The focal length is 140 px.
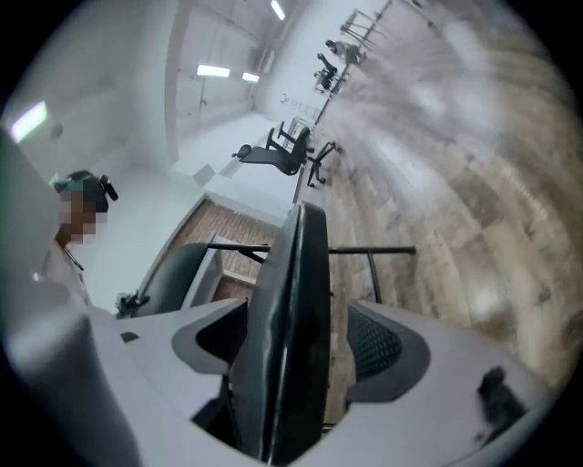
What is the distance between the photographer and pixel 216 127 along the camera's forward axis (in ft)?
10.198

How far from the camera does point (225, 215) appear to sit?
1.910 meters

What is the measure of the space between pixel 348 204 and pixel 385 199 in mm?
318

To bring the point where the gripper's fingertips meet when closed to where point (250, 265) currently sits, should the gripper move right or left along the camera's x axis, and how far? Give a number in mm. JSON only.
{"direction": "left", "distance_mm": 551}

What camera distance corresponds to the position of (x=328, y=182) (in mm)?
1409

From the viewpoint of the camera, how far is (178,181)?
5.468 feet

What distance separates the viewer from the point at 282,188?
9.260ft

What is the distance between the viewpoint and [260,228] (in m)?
2.053

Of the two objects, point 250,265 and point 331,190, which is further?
point 250,265

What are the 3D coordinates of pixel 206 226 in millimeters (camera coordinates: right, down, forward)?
(-1189, -94, 1694)

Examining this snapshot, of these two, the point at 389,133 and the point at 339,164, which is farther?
the point at 339,164

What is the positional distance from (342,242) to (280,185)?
2.374 meters

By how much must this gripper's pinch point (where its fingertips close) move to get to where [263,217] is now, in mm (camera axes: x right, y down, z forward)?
(-452, -300, 1974)

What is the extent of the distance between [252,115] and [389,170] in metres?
6.875

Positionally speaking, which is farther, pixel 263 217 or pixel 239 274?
pixel 263 217

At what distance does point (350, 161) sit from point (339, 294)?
104.1cm

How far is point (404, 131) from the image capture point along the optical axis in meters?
0.522

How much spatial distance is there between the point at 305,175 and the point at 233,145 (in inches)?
75.04

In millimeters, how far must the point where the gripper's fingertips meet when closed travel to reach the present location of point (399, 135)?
971

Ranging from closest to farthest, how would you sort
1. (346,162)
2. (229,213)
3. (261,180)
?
(346,162), (229,213), (261,180)

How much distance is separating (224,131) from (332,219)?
13.479ft

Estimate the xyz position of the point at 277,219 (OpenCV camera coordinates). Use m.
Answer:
(-0.246, -0.217, 2.081)

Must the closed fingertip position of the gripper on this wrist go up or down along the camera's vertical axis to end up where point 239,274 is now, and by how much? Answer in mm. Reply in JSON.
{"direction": "down", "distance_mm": 443}

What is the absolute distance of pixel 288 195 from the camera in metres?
2.750

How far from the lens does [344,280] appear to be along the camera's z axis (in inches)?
25.55

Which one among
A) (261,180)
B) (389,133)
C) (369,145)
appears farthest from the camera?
(261,180)

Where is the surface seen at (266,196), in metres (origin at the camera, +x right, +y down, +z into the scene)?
(-0.440, -0.602, 2.172)
